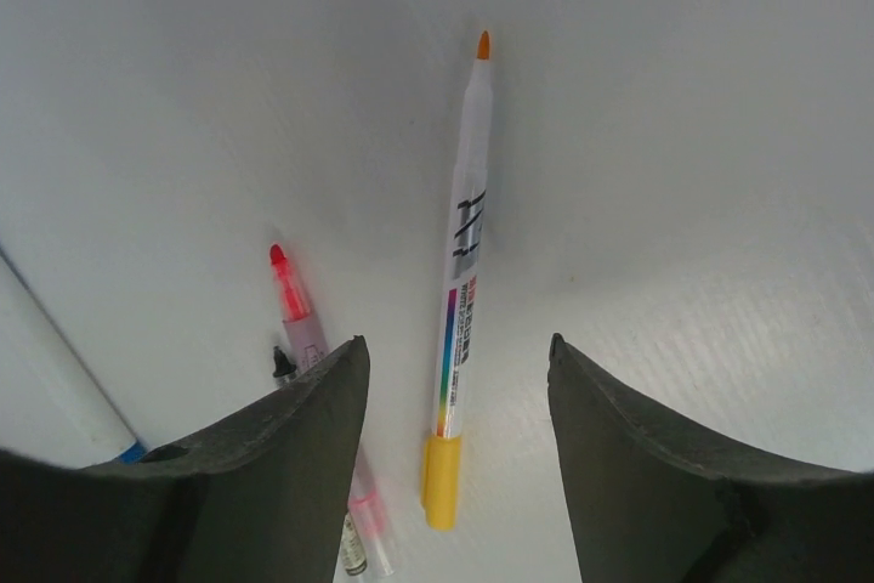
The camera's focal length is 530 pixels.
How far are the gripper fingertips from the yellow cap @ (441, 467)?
About 2.6 in.
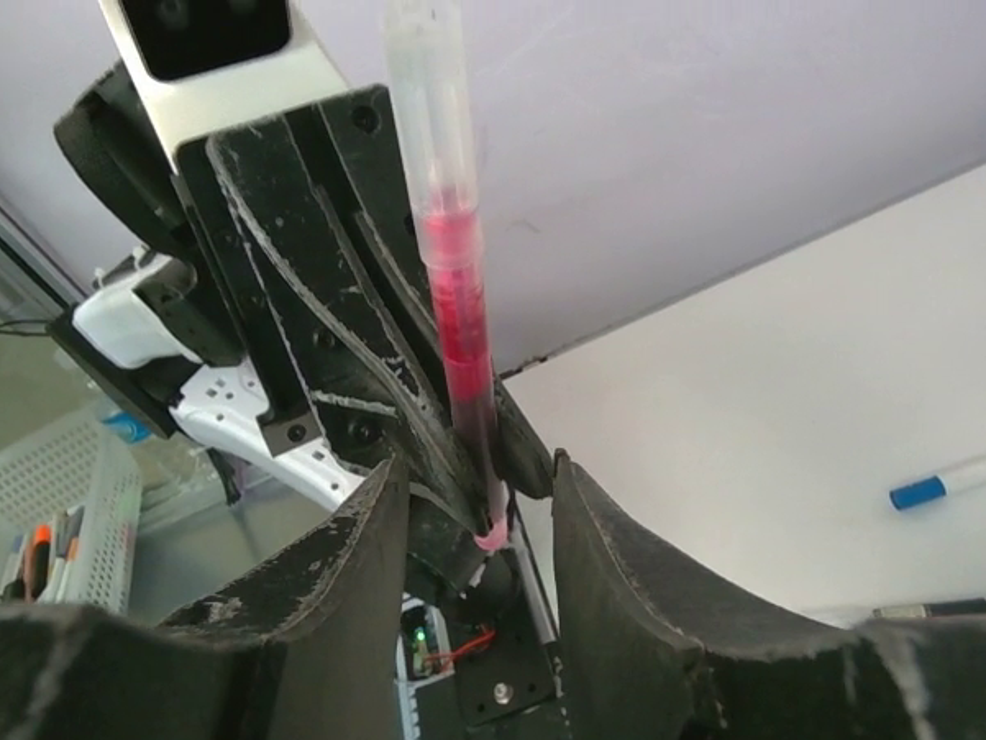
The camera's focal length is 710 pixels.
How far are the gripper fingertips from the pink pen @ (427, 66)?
About 3.2 in.
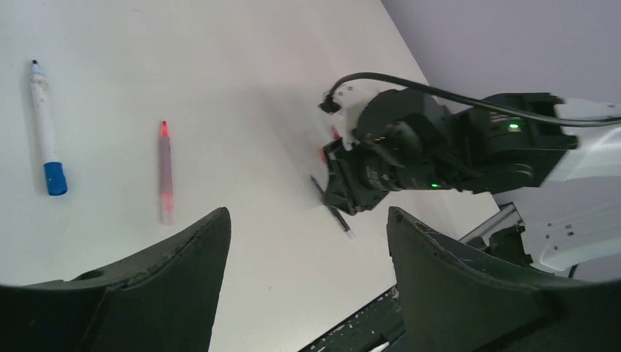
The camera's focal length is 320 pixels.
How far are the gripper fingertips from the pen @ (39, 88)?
About 14.9 in.
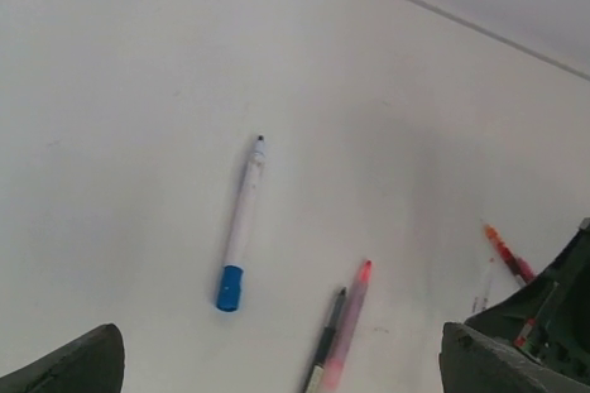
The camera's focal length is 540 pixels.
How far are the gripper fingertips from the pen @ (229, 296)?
About 10.0 in.
